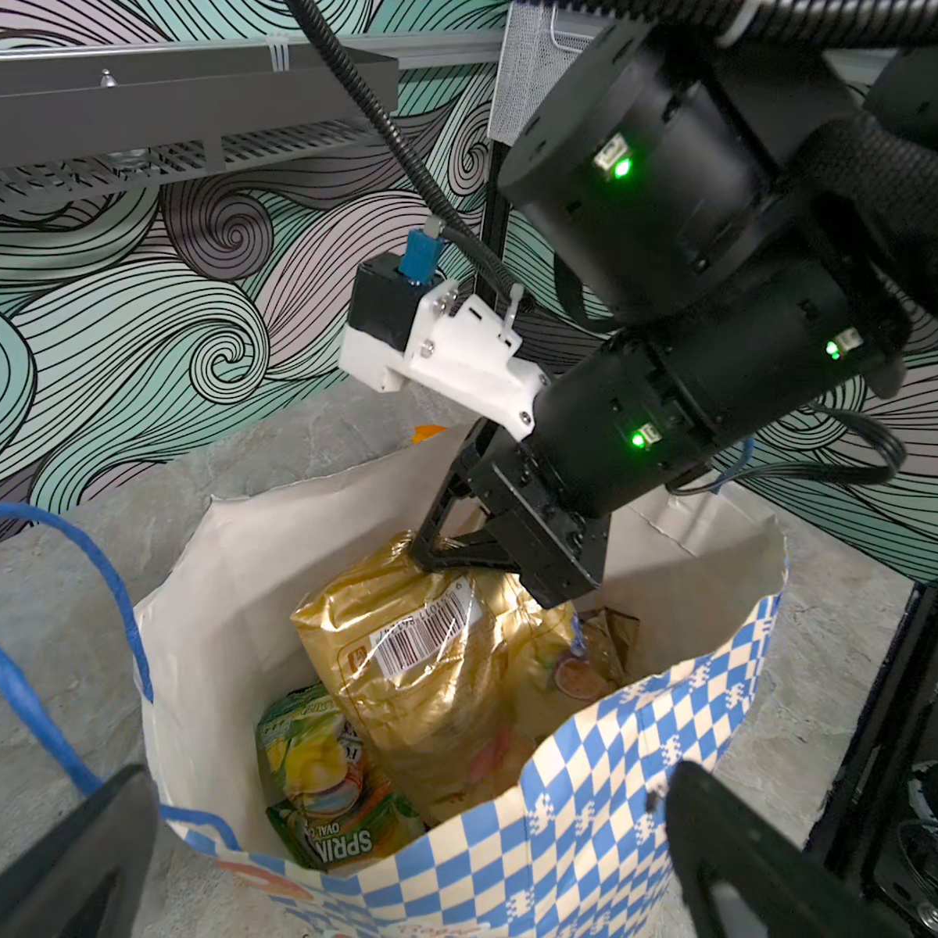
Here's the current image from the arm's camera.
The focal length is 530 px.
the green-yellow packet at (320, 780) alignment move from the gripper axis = Left by 5 cm, down by 22 cm.
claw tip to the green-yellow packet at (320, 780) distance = 28 cm.
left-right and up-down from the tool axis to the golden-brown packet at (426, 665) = Right by 1 cm, down by 11 cm.
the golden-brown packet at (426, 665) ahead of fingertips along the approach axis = 14 cm.
